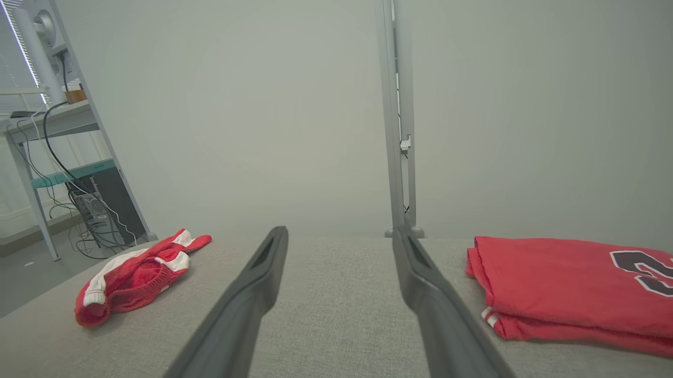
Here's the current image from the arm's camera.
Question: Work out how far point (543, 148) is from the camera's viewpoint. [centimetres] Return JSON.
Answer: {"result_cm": 59.4}

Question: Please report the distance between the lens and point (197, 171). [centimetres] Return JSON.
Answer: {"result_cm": 88.0}

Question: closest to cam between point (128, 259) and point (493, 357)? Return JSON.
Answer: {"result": "point (493, 357)"}

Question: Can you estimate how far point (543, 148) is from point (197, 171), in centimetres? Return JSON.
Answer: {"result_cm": 99.4}

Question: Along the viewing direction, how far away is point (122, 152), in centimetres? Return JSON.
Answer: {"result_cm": 94.1}

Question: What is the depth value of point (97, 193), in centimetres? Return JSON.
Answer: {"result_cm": 142.3}

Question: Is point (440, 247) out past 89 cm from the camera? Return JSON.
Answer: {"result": false}

